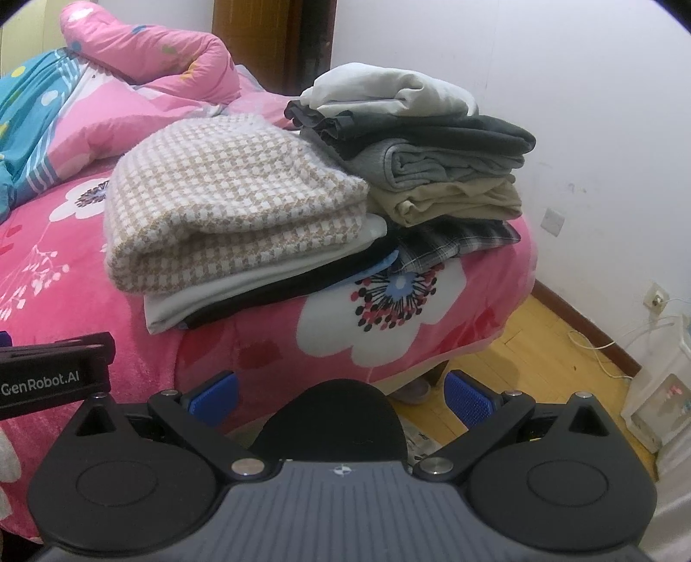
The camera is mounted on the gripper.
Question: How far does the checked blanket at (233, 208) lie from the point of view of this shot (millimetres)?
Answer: 238 millimetres

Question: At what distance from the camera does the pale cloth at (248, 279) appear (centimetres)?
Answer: 26.5 centimetres

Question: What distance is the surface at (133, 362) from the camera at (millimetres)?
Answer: 232 millimetres

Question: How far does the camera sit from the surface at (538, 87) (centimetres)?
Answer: 84.4 centimetres

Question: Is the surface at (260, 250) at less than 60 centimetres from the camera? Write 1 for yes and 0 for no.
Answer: 1

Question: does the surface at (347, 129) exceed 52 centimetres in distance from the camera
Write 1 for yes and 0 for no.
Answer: 0

